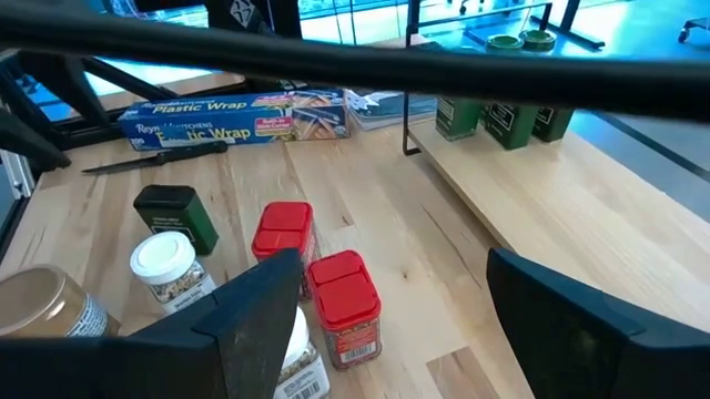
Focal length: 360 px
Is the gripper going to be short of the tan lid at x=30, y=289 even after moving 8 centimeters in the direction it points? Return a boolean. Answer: True
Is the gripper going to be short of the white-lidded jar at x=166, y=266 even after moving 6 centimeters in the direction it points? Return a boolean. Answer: True
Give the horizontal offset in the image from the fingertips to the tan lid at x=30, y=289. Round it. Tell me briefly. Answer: It's 25 centimeters left.
